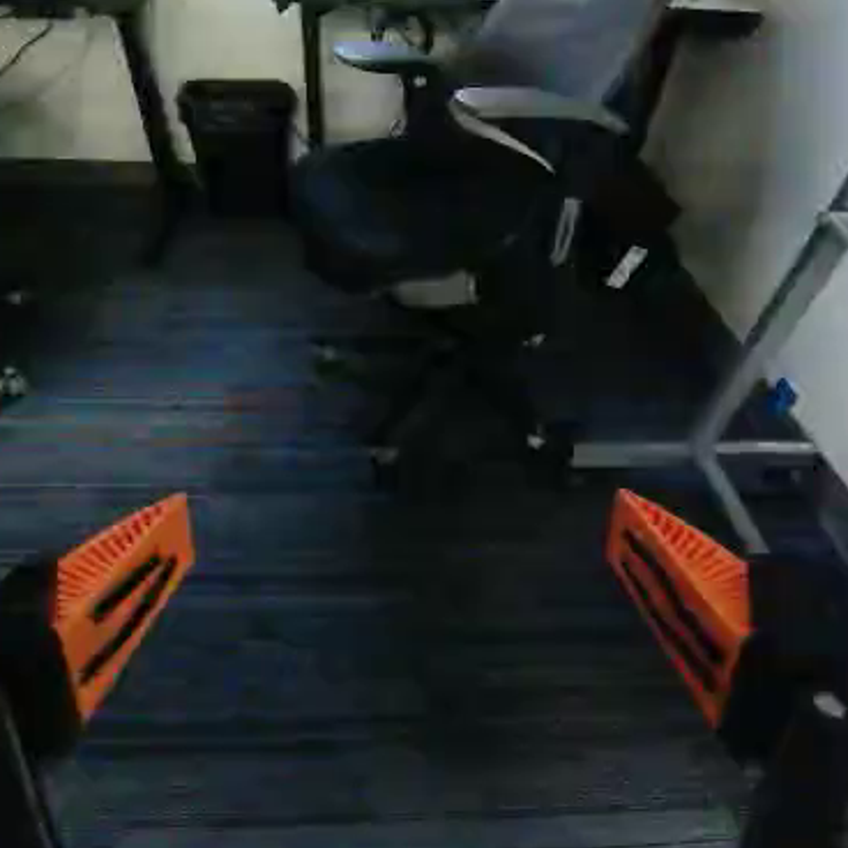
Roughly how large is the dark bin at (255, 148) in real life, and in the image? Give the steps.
True size ≈ 31.6 cm
Edges: (194, 148), (289, 148)
Size in pixels = 289 - 194 = 95 px
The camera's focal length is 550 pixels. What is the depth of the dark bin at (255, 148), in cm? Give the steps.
Depth = focal length × true size / size in pixels = 550 × 31.6 / 95 = 182.9 cm
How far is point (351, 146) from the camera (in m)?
1.17
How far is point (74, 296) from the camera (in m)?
1.64
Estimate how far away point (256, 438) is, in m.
1.28
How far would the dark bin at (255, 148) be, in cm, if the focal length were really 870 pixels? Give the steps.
Depth = focal length × true size / size in pixels = 870 × 31.6 / 95 = 289.4 cm
